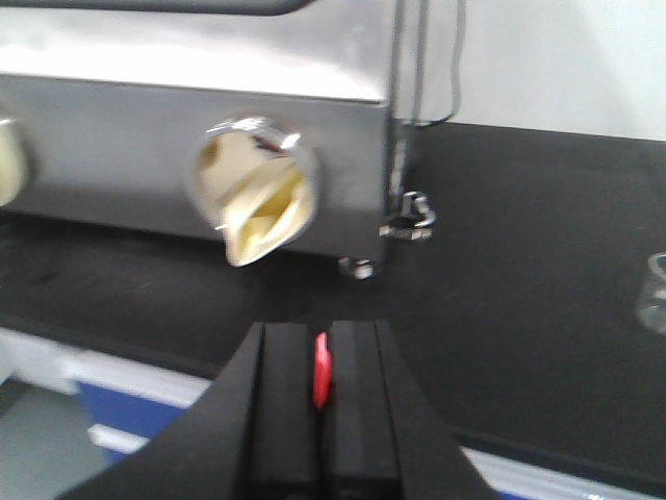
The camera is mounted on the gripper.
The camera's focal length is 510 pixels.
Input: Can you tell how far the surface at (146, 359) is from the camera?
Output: 20.9 inches
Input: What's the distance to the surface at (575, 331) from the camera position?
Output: 21.2 inches
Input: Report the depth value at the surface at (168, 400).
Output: 22.1 inches
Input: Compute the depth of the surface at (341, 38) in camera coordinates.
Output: 17.9 inches
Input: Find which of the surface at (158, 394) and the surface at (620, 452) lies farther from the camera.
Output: The surface at (158, 394)
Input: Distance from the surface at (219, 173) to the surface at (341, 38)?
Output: 7.7 inches
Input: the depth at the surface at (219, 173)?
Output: 21.8 inches
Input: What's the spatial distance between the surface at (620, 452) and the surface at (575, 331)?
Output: 5.5 inches
